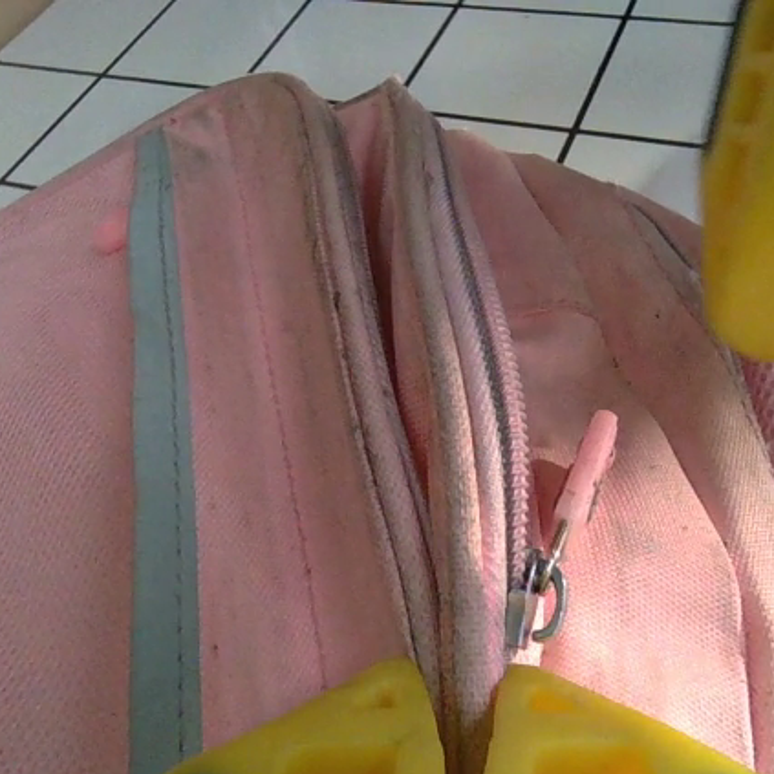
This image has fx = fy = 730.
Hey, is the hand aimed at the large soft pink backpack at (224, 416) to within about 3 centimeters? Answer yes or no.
No.
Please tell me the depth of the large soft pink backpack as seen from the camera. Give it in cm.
13.7
